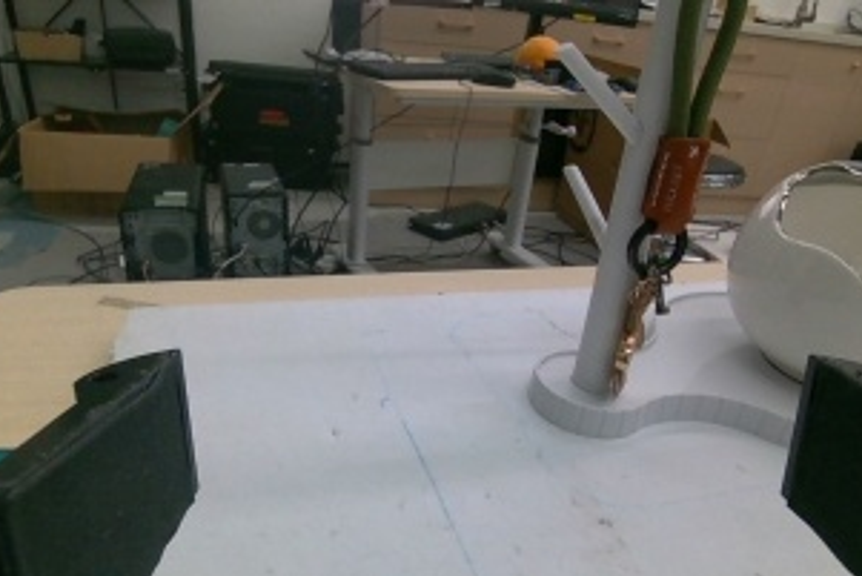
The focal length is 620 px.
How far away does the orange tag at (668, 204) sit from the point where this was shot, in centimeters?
24.7

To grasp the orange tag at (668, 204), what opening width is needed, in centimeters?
1.8

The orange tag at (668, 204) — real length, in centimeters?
3.5

